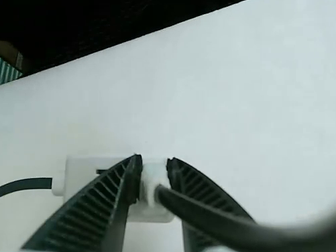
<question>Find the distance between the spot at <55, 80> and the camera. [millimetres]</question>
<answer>about 320 millimetres</answer>
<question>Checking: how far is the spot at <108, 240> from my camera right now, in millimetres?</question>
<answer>about 86 millimetres</answer>
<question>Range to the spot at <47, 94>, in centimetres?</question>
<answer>about 31 centimetres</answer>
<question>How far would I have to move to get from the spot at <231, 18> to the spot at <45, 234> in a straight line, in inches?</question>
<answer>about 10 inches</answer>
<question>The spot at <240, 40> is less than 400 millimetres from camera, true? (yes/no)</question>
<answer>yes</answer>
